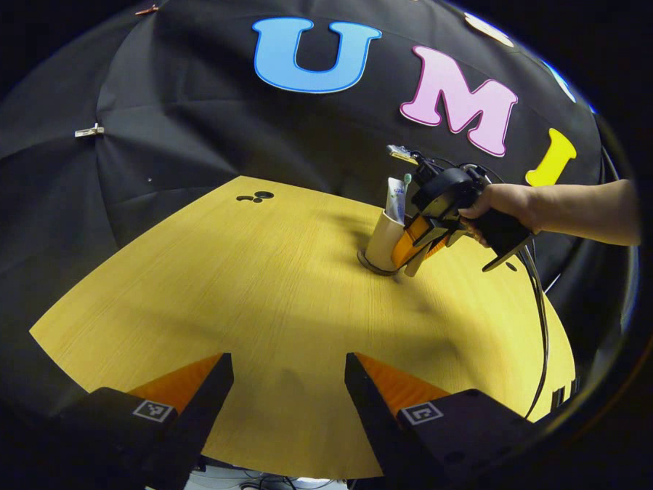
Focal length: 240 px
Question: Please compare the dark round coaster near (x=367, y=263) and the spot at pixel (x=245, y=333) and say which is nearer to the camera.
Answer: spot at pixel (x=245, y=333)

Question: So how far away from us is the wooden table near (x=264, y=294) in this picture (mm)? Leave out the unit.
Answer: 297

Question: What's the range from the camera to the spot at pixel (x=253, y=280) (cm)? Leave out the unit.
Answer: 31.6

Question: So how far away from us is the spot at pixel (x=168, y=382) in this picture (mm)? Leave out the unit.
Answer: 83

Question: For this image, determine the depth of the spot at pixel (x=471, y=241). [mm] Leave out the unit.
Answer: 708

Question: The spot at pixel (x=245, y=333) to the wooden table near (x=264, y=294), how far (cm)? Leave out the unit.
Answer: 7.4

